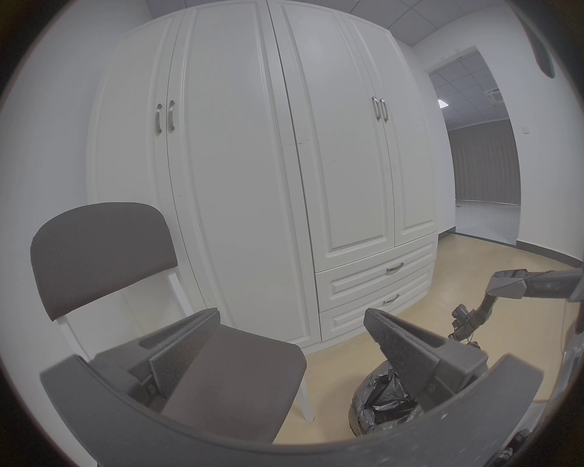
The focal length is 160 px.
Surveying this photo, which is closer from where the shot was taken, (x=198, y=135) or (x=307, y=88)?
(x=198, y=135)

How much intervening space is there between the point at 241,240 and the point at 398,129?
79.4cm

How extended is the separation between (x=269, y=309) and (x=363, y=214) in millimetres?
495

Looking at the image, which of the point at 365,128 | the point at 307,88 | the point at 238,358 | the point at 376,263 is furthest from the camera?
the point at 376,263

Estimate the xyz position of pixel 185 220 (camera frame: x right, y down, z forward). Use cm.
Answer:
(-31.8, -4.0, 42.0)

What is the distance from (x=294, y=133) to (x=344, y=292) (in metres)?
0.613

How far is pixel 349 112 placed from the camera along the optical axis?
47.4 centimetres

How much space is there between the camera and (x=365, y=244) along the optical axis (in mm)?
587

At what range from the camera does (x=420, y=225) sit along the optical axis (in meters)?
0.662

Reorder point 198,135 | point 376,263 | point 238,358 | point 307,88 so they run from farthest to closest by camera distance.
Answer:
point 376,263 → point 307,88 → point 198,135 → point 238,358

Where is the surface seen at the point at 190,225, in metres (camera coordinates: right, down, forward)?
(-0.304, -0.027, 0.426)

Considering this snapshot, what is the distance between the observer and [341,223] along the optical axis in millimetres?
544

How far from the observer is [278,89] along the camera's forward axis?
0.405 metres

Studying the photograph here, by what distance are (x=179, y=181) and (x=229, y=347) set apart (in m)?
0.462

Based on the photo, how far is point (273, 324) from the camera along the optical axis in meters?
0.556

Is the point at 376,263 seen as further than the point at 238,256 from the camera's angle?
Yes

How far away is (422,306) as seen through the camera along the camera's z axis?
74.2 centimetres

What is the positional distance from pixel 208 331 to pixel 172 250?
1.370 feet

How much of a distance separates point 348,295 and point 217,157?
0.696 m

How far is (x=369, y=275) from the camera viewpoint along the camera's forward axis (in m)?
0.619

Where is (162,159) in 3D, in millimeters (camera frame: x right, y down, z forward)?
(-394, -226, 367)

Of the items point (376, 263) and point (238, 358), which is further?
point (376, 263)

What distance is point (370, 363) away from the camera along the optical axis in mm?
526
